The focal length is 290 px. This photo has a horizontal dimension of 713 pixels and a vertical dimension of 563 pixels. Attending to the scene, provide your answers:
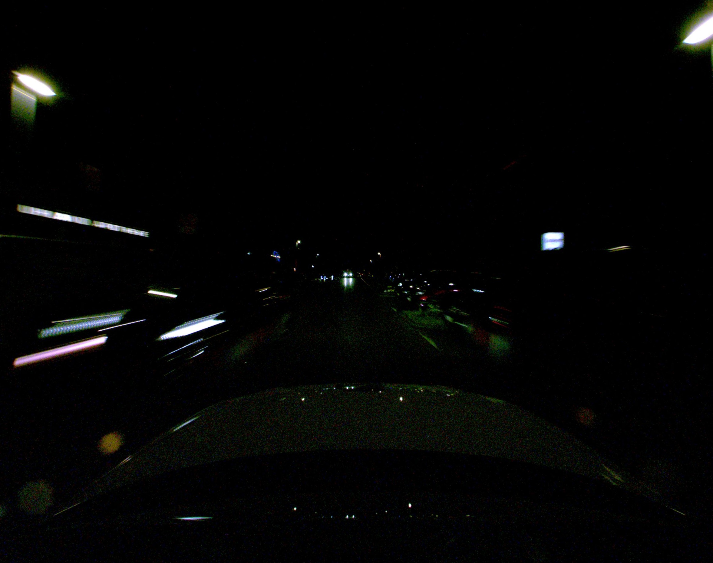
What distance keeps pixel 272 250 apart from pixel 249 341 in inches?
1222

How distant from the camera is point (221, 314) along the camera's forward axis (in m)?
3.89

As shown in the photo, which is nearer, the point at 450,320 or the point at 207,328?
the point at 207,328

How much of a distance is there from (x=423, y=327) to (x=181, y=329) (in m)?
6.04

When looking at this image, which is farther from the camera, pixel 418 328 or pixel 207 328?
pixel 418 328

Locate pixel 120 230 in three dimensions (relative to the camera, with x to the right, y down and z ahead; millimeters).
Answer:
(-12001, -2587, 14902)

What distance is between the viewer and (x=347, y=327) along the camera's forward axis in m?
8.36

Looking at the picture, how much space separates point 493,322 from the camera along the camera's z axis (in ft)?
12.2

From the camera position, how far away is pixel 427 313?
9.88 metres

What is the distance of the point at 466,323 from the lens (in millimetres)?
5215

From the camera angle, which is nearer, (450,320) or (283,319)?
(283,319)

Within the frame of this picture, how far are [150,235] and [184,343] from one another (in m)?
17.4

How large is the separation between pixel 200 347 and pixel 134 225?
53.2 feet

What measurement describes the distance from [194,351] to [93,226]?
1456 cm

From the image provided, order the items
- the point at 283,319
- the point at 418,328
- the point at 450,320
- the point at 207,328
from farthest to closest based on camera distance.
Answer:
the point at 418,328 > the point at 450,320 > the point at 283,319 > the point at 207,328

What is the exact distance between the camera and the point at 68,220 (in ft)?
39.8

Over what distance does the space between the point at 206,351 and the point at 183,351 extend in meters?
0.27

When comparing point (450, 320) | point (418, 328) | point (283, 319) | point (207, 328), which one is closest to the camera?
point (207, 328)

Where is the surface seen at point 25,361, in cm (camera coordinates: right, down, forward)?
(-382, 92, 342)

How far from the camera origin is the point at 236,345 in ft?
12.4

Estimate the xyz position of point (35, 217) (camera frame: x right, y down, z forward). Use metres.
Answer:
(-12.07, -2.39, 10.95)

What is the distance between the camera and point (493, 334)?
12.3 feet

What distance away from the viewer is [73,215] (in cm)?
1238
